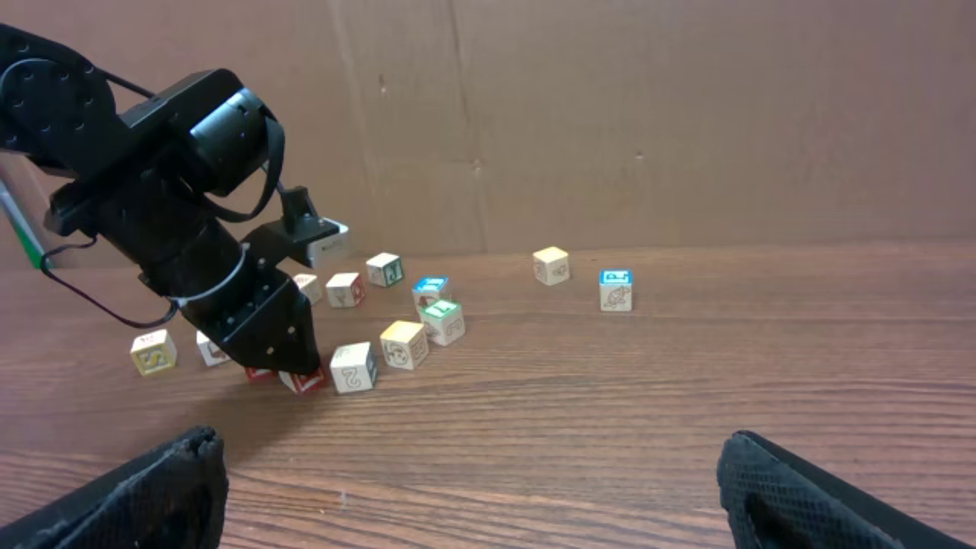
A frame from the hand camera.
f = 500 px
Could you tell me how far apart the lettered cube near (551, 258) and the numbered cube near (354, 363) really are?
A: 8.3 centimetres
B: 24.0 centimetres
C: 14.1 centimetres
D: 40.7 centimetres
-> B: 24.0 centimetres
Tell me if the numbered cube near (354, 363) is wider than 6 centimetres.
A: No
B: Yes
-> A: No
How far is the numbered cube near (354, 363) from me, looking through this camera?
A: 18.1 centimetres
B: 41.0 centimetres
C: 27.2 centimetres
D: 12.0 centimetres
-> B: 41.0 centimetres
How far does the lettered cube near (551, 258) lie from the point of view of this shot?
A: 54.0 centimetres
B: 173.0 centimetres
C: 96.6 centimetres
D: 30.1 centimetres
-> A: 54.0 centimetres
